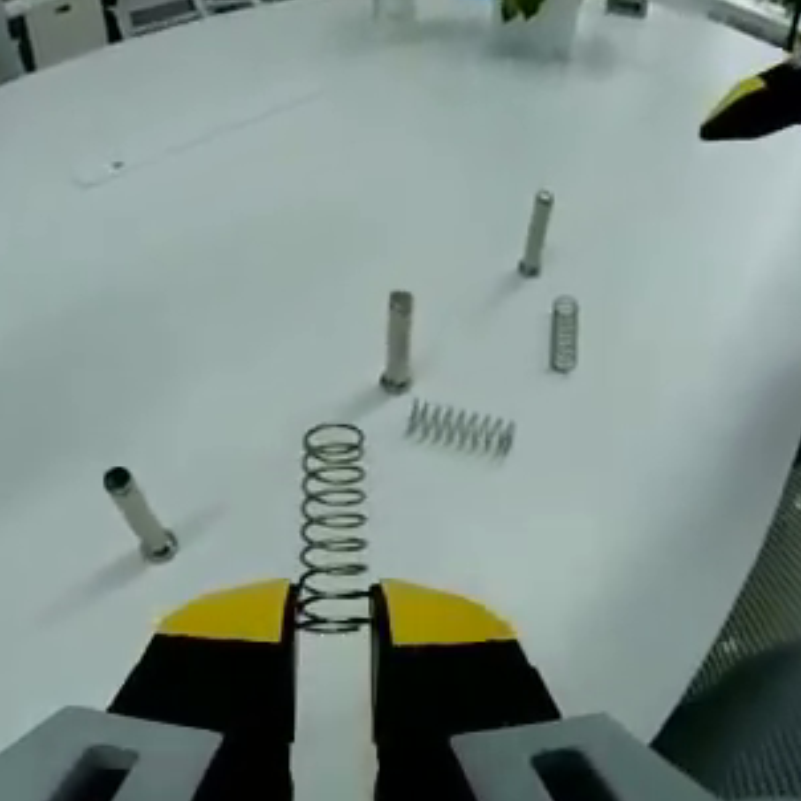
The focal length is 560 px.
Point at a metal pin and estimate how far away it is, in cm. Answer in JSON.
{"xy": [155, 539], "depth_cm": 21.3}
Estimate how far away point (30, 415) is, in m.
0.283
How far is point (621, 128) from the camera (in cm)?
55.8
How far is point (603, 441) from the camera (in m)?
0.261
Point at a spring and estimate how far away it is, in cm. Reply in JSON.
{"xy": [438, 423], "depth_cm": 27.5}
